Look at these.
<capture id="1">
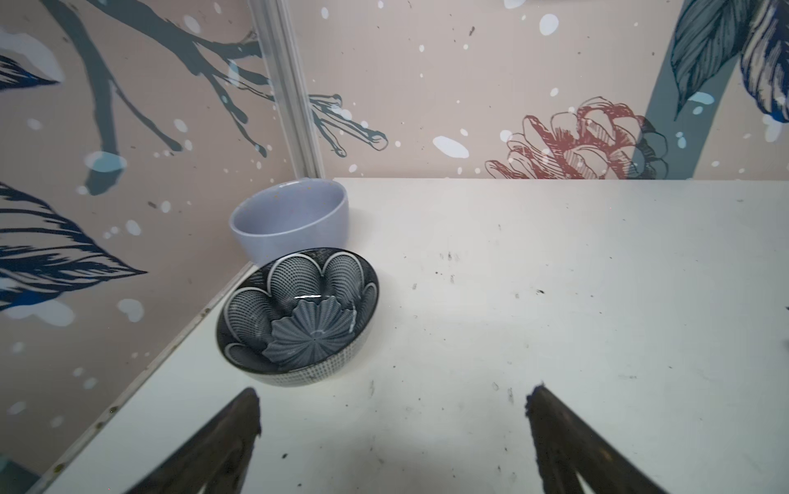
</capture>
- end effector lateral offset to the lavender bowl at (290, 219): Left by 120 millimetres.
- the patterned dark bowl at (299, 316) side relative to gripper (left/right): Left.
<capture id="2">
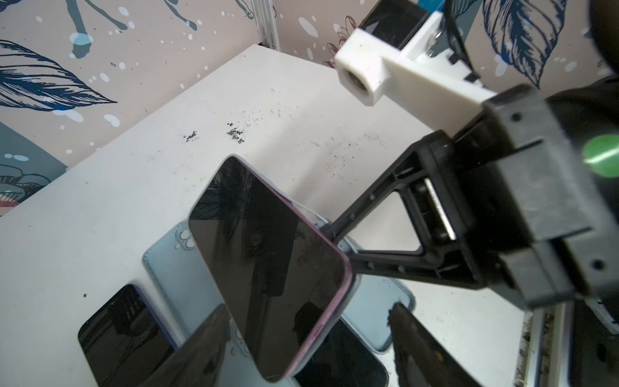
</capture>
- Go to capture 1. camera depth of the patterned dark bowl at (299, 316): 239 millimetres.
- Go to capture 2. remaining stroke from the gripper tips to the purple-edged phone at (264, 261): 40 millimetres.
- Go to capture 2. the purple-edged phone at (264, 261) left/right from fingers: Left by 25 millimetres.
